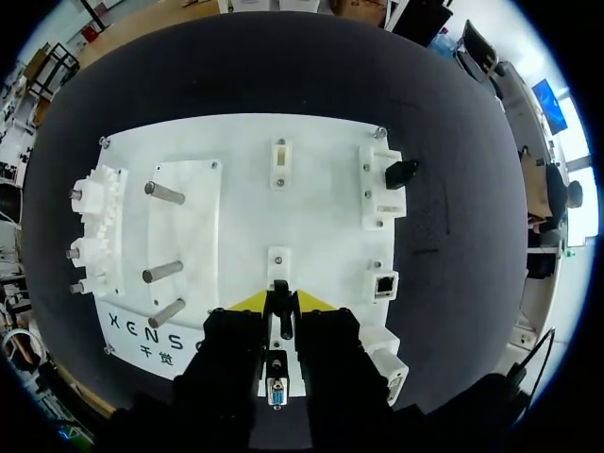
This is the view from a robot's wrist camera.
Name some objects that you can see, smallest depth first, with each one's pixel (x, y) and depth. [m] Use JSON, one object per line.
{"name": "metal peg", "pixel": [155, 322], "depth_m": 0.086}
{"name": "metal peg", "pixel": [153, 275], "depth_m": 0.090}
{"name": "metal peg", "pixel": [153, 189], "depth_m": 0.092}
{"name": "white assembly board", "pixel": [206, 202], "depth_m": 0.135}

